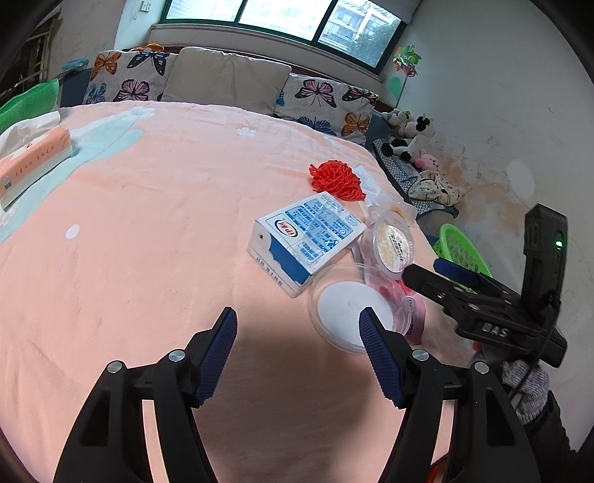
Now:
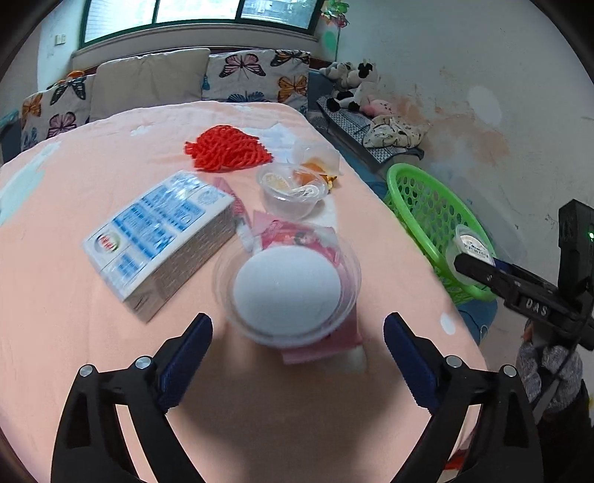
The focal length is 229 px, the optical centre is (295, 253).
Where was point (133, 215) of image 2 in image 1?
[301, 214]
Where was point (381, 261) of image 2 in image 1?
hidden
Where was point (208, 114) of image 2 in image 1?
[305, 139]
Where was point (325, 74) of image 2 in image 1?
[386, 118]
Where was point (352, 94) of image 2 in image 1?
[406, 143]
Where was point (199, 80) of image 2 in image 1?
[276, 95]
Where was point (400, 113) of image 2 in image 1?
[444, 171]
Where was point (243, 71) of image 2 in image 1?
[317, 98]
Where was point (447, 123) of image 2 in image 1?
[484, 190]
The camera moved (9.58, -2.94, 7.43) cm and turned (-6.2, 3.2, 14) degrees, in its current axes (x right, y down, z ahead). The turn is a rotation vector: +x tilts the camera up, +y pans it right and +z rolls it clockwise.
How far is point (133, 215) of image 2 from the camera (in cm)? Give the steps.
In image 1: (301, 214)
Lens distortion: too large to triangulate
Estimated depth ≈ 12.9 cm
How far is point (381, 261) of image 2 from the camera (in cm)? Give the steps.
In image 1: hidden, so can't triangulate
Estimated depth ≈ 21.4 cm
